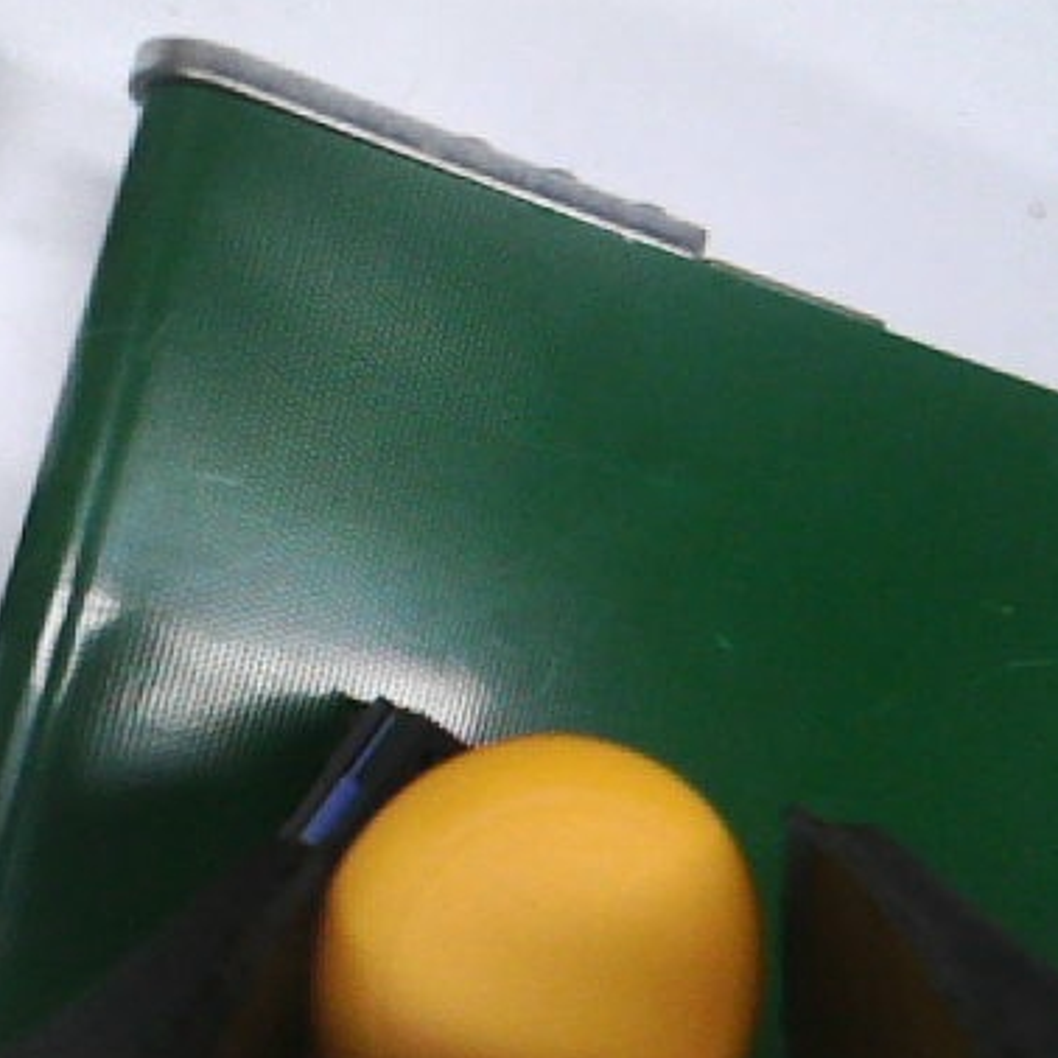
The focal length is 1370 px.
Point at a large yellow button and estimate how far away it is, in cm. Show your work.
Pixel: (538, 947)
Opposite edges: (317, 979), (759, 979)
Size in pixels = 759 - 317 = 442 px
Actual size: about 3.8 cm
Depth = focal length * actual size / size in pixels = 1370 * 3.8 / 442 = 11.8 cm
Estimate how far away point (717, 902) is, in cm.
11.9
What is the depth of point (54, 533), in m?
0.172
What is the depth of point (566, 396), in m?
0.192
